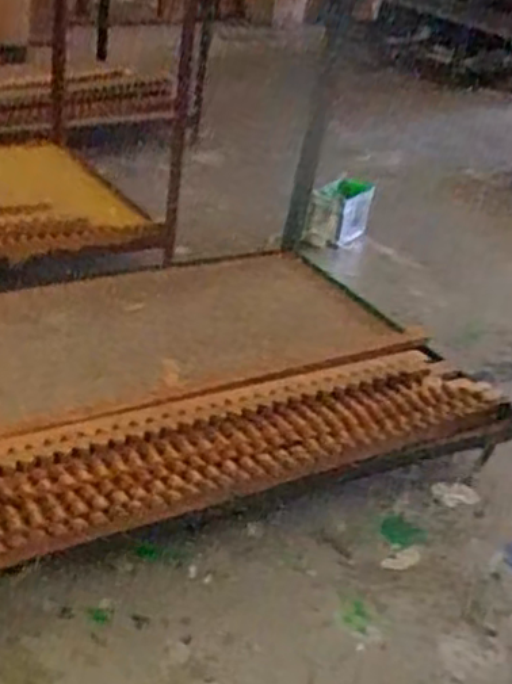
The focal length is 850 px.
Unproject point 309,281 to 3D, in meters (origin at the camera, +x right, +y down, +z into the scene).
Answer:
(0.099, -0.114, 1.721)

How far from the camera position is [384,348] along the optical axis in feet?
4.752

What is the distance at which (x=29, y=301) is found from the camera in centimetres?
145.1

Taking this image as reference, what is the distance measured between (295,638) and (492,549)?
369 millimetres

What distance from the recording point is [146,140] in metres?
2.352

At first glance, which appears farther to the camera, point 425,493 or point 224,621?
point 425,493

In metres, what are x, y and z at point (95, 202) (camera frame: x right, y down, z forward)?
(-0.334, -0.285, 1.789)

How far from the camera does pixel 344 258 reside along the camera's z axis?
2073mm

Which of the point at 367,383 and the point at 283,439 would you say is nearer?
the point at 283,439

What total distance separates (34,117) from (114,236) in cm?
62.5

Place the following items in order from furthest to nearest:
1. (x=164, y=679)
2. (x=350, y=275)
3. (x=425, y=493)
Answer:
(x=350, y=275) > (x=425, y=493) > (x=164, y=679)

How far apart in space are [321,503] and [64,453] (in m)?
0.413

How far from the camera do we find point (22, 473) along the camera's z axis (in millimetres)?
1062

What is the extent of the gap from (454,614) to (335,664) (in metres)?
0.208

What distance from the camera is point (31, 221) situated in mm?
1704

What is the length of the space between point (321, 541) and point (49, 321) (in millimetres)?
588

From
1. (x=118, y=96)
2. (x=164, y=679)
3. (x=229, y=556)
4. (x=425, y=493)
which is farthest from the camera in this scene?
(x=118, y=96)

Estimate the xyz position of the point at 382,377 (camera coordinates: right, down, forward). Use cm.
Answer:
(19.5, 5.9, 137.7)

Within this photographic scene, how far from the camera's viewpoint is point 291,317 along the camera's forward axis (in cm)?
159.7

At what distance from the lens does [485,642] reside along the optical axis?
111.7cm

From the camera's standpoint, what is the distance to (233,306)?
5.500ft

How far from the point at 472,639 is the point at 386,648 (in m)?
0.120

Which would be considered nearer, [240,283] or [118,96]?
[240,283]
